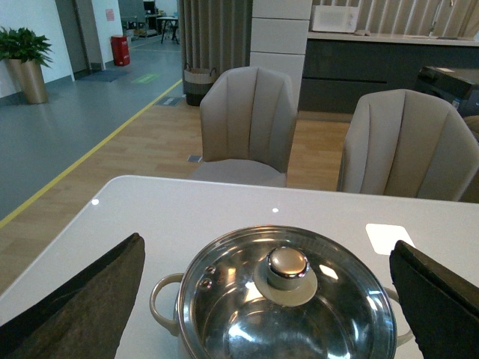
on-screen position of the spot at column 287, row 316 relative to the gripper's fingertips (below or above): below
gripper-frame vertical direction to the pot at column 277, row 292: down
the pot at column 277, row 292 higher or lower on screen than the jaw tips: lower
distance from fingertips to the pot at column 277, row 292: 0.225 metres
